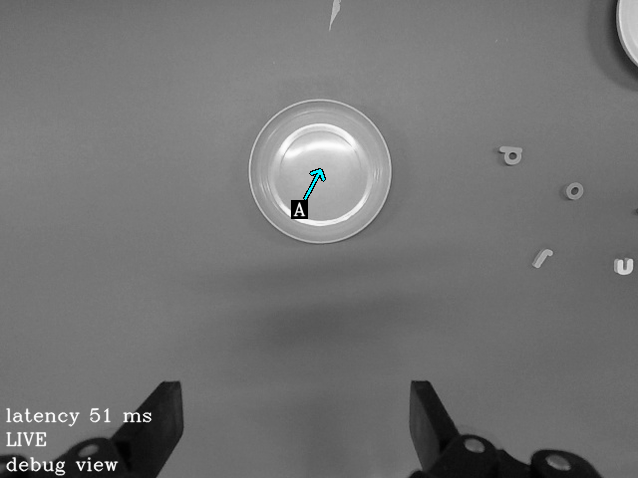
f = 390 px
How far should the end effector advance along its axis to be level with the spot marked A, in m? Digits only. 0.400
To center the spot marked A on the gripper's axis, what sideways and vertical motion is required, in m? right by 0.007; up by 0.131
